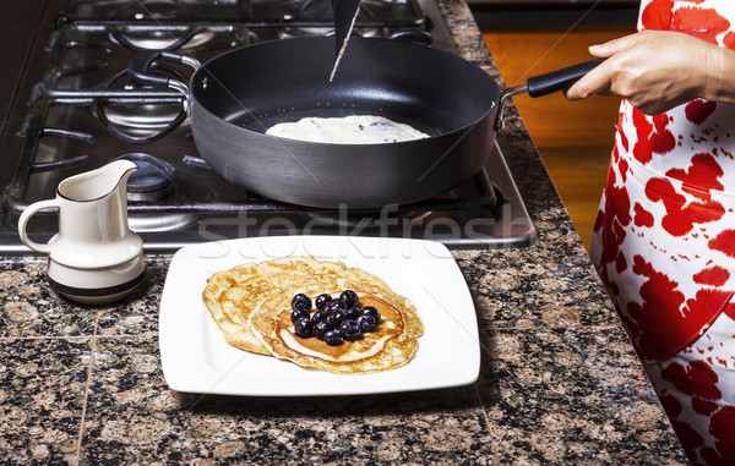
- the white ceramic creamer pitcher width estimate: 107 mm.
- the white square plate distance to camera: 924 mm.
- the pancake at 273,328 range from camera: 972 mm.
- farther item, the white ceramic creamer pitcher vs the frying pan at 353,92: The frying pan.
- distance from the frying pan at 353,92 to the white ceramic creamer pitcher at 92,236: 456 mm.
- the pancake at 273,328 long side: 177 mm.
